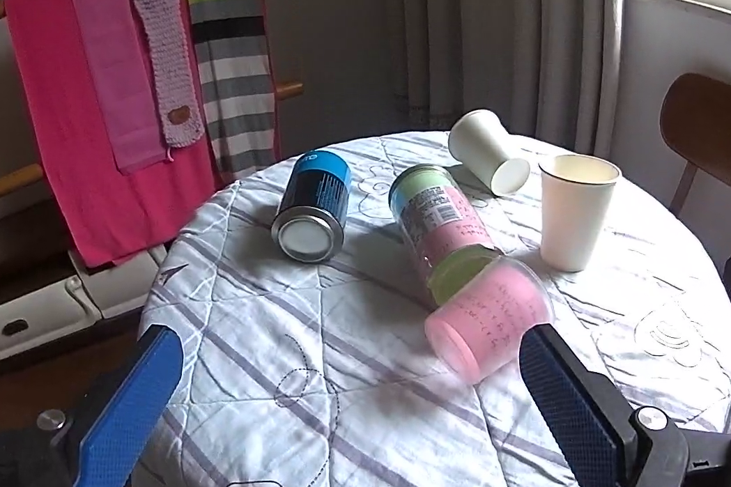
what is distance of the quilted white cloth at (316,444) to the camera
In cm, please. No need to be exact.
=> About 23 cm.
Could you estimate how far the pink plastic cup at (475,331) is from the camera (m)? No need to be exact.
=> About 0.24 m.
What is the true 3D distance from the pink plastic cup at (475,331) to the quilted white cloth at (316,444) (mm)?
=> About 119 mm.
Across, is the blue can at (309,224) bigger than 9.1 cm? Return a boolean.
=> False
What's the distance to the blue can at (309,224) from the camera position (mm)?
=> About 368 mm.
